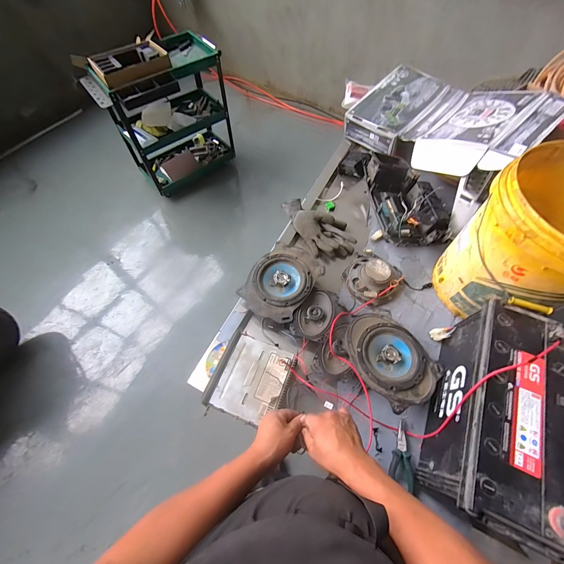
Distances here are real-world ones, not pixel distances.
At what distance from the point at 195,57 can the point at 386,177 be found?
1177 millimetres

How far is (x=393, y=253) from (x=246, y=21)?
76.11 inches

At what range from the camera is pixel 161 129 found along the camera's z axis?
5.608ft

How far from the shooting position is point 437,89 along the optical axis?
3.056 feet

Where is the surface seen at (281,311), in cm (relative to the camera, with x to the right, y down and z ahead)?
(-0.3, 7.8, 73.5)

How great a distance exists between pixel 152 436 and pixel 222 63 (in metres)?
2.638

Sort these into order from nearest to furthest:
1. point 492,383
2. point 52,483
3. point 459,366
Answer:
point 492,383, point 459,366, point 52,483

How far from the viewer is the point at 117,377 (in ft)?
4.771

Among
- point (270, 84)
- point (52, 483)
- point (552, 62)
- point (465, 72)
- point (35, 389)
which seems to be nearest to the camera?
point (552, 62)

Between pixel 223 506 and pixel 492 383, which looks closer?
pixel 223 506

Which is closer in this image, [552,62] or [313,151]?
[552,62]

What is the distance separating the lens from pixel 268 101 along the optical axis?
2.201 metres

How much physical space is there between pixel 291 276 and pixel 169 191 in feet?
5.746

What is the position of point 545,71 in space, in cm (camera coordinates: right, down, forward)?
(96.7, -77.1, 101.7)

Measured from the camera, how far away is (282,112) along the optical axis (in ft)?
7.245

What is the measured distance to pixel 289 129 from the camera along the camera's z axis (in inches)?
88.92

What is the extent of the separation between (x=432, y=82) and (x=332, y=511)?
1.212m

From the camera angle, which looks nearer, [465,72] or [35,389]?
[35,389]

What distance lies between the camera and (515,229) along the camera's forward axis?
0.502m

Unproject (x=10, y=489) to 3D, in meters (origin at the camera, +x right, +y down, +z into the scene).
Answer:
(-1.067, 0.816, 1.090)

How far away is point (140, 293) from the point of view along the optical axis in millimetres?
1779

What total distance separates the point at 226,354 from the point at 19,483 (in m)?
1.188

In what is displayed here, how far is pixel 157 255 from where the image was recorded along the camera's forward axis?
6.435ft
